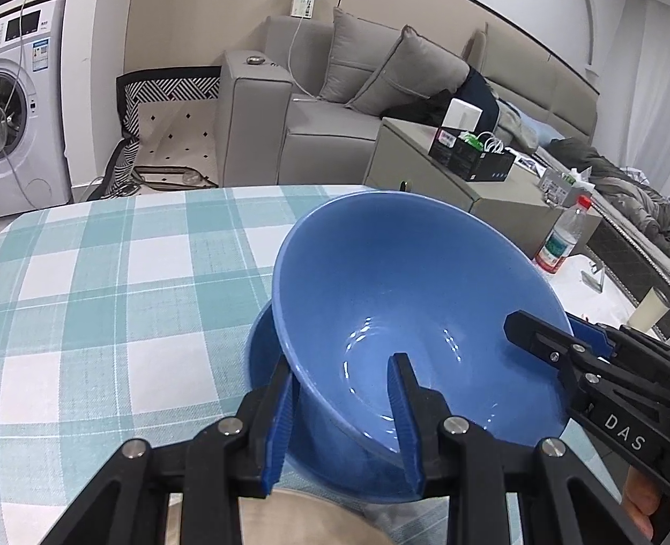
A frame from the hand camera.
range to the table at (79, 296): 27.1 cm
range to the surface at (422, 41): 101.7 cm
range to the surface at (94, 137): 91.9 cm
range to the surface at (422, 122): 122.1 cm
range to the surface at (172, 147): 148.8 cm
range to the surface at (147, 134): 141.1 cm
